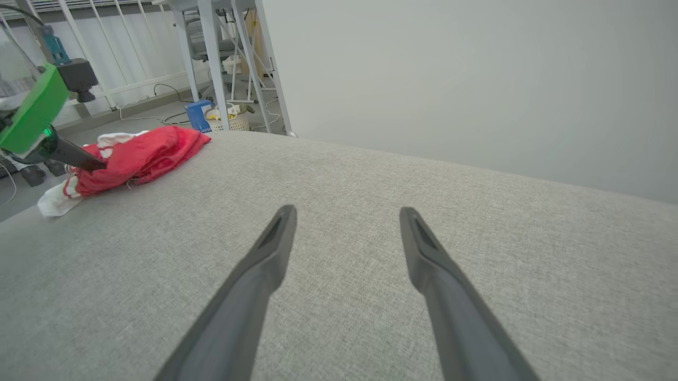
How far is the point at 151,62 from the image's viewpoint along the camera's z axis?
2544 mm

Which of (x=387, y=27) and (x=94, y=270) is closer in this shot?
(x=94, y=270)

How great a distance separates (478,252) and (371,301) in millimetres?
85

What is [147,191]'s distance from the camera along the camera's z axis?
0.325 metres

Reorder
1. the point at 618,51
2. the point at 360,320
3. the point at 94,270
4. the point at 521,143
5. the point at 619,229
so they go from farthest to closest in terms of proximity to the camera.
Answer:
1. the point at 521,143
2. the point at 618,51
3. the point at 94,270
4. the point at 619,229
5. the point at 360,320

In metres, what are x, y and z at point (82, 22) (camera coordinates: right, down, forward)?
(-2.106, -1.372, 2.020)

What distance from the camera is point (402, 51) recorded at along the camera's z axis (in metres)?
0.481

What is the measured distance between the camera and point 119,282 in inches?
7.96

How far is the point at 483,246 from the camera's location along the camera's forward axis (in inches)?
7.26

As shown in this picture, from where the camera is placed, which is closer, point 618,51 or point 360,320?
point 360,320

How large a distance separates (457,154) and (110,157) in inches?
21.83

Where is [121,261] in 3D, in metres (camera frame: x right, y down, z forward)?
(-0.189, 0.064, 0.222)

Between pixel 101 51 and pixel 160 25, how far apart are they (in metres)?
0.591

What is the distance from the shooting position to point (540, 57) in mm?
364

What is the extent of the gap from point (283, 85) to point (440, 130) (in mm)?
449

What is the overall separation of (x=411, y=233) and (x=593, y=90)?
0.443m

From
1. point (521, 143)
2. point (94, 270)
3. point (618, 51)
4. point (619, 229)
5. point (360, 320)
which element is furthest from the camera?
point (521, 143)

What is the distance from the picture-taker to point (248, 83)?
2415 millimetres

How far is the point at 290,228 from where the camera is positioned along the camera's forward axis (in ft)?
0.321

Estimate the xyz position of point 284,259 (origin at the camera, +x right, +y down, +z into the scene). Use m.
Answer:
(-0.018, 0.024, 0.087)

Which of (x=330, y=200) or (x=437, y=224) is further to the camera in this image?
(x=330, y=200)

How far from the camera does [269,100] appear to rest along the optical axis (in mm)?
2255

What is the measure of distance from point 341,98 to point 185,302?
0.549m
